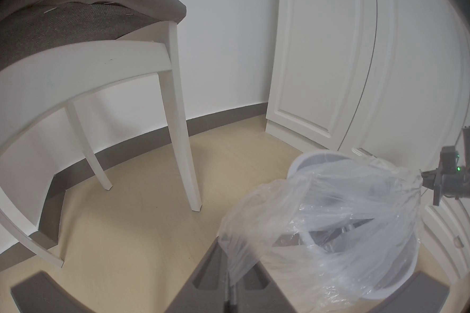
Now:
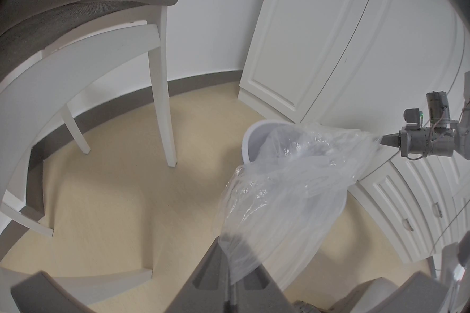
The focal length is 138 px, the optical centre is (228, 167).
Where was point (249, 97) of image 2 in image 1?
[278, 128]
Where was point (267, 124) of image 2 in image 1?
[312, 157]
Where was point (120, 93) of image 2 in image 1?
[145, 130]
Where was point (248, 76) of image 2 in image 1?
[274, 107]
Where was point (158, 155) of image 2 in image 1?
[181, 197]
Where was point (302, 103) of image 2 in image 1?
[337, 128]
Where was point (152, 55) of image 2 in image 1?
[163, 78]
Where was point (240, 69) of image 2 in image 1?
[265, 102]
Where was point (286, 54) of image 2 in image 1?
[311, 77]
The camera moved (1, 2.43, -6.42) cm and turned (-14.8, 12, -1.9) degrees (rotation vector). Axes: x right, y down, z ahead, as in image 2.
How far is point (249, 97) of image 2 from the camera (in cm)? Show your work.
In image 1: (278, 128)
Lens distortion: too large to triangulate
Depth by eye ~ 73.7 cm
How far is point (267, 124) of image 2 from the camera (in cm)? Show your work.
In image 1: (312, 157)
Lens distortion: too large to triangulate
Depth by eye ~ 28.4 cm
